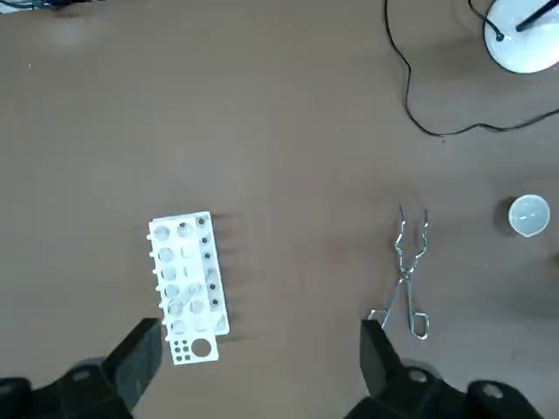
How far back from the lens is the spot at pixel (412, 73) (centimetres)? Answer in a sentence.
The z-distance from the camera to the spot at pixel (412, 73) is 55 cm.
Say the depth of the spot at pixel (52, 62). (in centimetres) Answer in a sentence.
Measured from the camera, the spot at pixel (52, 62) is 58 cm away.
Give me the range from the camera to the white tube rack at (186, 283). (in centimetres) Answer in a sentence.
From the lens, the white tube rack at (186, 283) is about 50 cm away.
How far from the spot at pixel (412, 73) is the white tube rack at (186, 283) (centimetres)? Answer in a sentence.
The actual distance between the white tube rack at (186, 283) and the spot at pixel (412, 73) is close to 49 cm.
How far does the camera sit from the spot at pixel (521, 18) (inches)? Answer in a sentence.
Seen from the camera, the spot at pixel (521, 18) lies at a depth of 21 in.
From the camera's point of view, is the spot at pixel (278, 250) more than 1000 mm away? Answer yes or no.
No.
